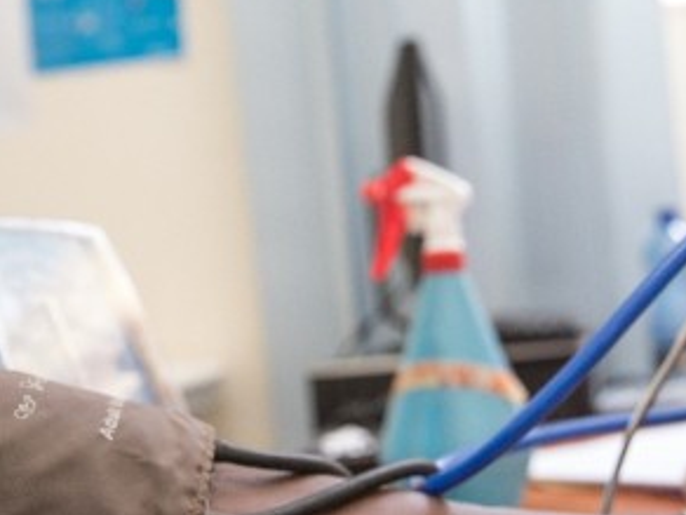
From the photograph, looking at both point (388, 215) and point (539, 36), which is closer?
point (388, 215)

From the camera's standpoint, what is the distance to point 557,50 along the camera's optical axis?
1.90 m

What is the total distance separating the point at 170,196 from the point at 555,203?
65cm

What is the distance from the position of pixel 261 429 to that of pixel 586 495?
3.65 feet

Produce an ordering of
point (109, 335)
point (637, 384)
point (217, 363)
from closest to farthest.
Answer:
point (109, 335) → point (637, 384) → point (217, 363)

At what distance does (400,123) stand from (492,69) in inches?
7.2

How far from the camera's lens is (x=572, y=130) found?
189 cm

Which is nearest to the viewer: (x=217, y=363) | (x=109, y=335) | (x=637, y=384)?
(x=109, y=335)

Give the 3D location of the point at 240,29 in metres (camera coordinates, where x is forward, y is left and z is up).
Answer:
(2.02, 0.16, 0.35)

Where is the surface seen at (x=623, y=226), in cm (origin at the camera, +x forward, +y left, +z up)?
(186, -41, 4)

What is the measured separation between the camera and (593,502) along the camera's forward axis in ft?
3.26

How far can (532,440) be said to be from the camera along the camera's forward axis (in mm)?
781

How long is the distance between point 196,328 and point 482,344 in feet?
3.95

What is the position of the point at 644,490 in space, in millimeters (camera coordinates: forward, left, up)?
(1013, -240, -185)

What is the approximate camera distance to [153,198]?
2.16 meters

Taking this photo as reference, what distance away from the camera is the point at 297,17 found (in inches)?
79.1

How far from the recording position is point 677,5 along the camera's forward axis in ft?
6.31

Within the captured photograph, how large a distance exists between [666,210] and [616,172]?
0.30 feet

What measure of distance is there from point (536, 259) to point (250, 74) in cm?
53

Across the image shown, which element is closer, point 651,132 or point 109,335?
point 109,335

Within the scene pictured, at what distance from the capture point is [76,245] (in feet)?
3.25

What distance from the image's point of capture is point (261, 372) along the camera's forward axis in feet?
6.91
